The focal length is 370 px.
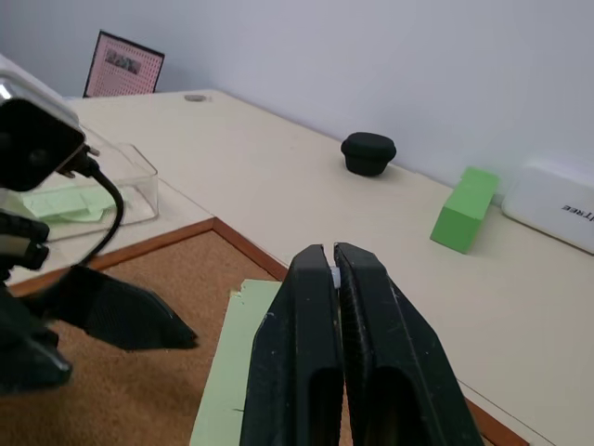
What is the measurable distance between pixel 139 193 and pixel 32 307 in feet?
0.836

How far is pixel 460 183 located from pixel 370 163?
0.138 m

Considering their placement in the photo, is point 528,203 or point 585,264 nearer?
point 585,264

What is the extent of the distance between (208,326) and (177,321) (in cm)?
10.8

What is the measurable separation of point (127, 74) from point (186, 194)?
73.0cm

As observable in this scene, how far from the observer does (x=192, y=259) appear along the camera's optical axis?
340mm

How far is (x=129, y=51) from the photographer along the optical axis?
3.245ft

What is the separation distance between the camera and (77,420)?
0.203 m

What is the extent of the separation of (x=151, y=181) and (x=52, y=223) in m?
0.106

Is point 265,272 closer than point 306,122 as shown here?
Yes

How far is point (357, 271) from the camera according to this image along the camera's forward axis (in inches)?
3.01

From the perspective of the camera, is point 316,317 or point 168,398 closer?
point 316,317

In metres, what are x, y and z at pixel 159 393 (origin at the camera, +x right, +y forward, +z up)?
(-0.083, 0.224, -0.106)

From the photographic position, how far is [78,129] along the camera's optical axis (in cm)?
16.8

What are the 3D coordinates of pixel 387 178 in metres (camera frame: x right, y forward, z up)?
(0.159, 0.610, 0.073)

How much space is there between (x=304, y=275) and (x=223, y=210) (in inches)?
15.15

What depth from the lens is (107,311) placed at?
176mm

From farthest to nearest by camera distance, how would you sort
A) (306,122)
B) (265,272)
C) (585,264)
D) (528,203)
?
(306,122) > (528,203) > (585,264) > (265,272)

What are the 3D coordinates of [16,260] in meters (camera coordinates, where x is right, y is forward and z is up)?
(-0.119, 0.155, -0.016)

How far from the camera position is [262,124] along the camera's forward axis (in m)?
0.766

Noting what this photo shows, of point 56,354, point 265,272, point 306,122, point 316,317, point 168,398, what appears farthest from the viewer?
point 306,122

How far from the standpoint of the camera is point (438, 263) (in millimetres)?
418

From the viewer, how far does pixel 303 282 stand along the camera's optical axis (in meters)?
0.073
